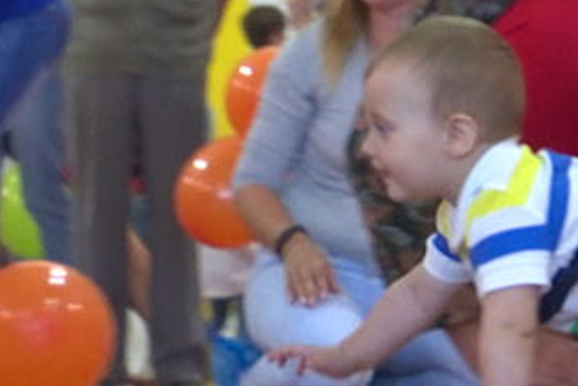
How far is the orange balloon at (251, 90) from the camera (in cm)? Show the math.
Endpoints: (267, 46), (234, 133)
Real span ≈ 21.0 cm
Span in pixels = √((267 − 234)² + (133 − 46)²) = 93 px
Focal length ≈ 4980 px
Depth = focal length × real span / span in pixels = 4980 × 21.0 / 93 = 1124.5 cm
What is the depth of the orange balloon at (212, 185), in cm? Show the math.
Endpoints: (214, 139), (227, 250)
Real span ≈ 23.0 cm
Span in pixels = √((227 − 214)² + (250 − 139)²) = 112 px
Depth = focal length × real span / span in pixels = 4980 × 23.0 / 112 = 1022.7 cm
